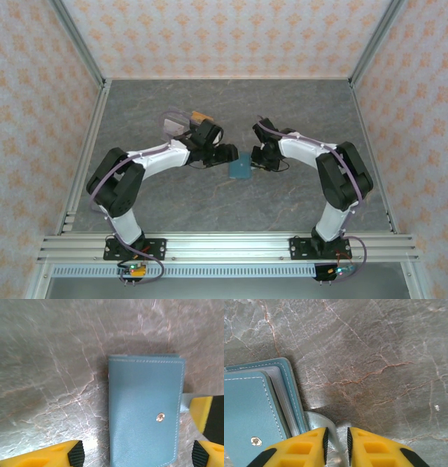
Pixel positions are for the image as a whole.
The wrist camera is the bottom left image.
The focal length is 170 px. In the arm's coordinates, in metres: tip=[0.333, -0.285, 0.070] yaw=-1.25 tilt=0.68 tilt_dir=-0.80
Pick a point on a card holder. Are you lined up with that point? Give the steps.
Card holder: pixel (145, 420)
Spot straight below the gripper: (98, 418)
Offset right in the image: about 0.032 m
Offset up in the image: about -0.003 m
Image right, in the arm's axes = (cos(yaw), sin(yaw)) = (cos(-1.25), sin(-1.25)) = (0.315, -0.949)
Image up, in the arm's axes = (-sin(yaw), cos(yaw)) = (0.949, 0.315)
Move = offset right * image right + offset up * image up = 0.032 * (0.315, -0.949) + (-0.003) * (0.949, 0.315) = (0.007, -0.031) m
Goal = tip + move = (0.333, -0.285) + (0.007, -0.031) = (0.340, -0.316) m
Length of the move = sqrt(0.007^2 + (-0.031)^2) = 0.032 m
Lined up (within 0.02 m)? 0.032 >= 0.02, so no
